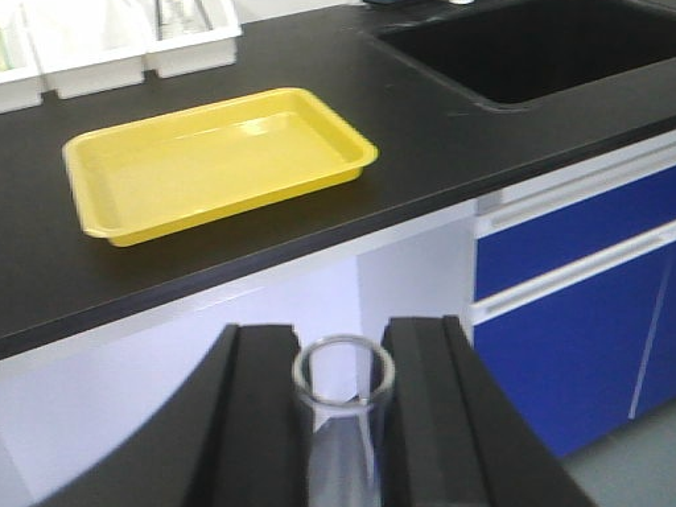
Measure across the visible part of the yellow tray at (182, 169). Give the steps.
Actual size: about 33.4 cm
Opposite edges: (74, 197), (351, 128)
Size in the image = sqrt((351 - 74)^2 + (197 - 128)^2) = 285 px
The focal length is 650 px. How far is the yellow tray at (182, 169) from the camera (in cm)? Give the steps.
Depth = focal length * actual size / size in the image = 650 * 33.4 / 285 = 76.2 cm
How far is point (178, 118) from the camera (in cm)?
87.6
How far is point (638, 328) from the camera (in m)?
1.12
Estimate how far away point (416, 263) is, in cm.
98.6
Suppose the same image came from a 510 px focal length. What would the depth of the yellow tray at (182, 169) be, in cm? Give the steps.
Depth = focal length * actual size / size in the image = 510 * 33.4 / 285 = 59.8 cm
